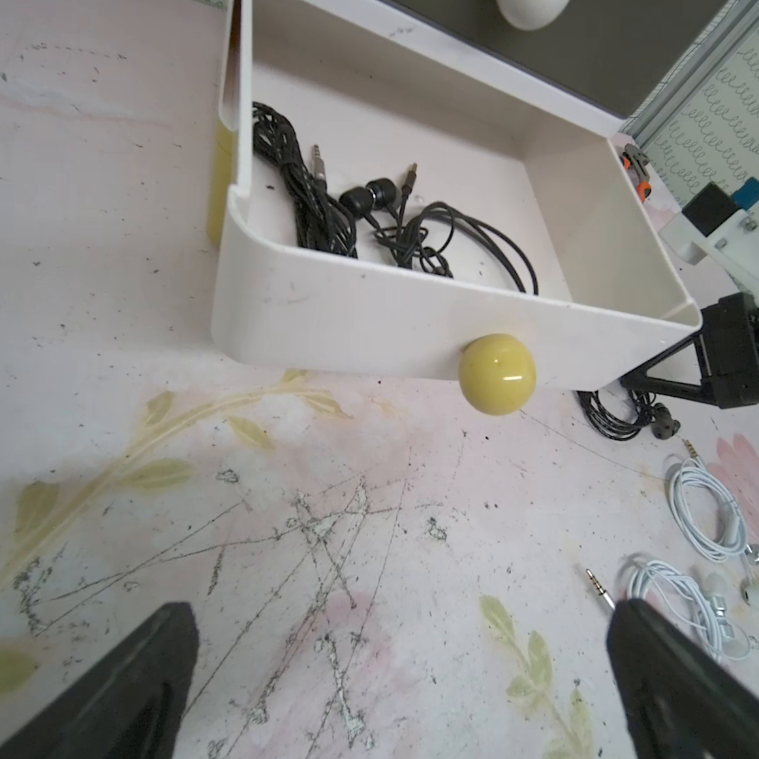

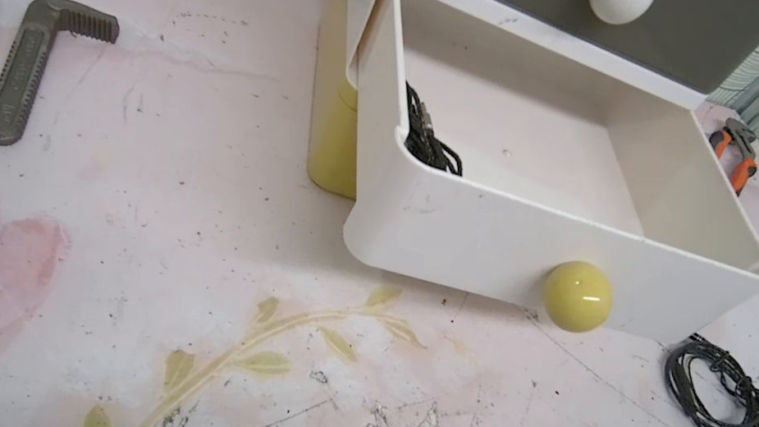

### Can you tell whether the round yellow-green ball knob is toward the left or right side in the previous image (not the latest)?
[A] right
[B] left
A

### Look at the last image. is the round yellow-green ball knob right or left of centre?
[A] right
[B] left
A

